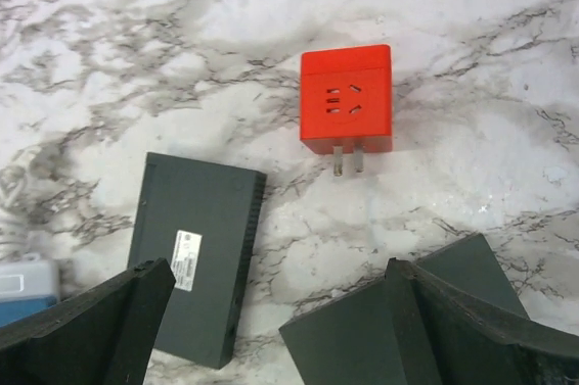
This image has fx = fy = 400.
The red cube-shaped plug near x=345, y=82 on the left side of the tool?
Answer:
no
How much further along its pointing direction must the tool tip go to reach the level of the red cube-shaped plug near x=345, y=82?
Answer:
15.0cm
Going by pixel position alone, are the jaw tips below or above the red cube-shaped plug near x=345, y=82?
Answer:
below
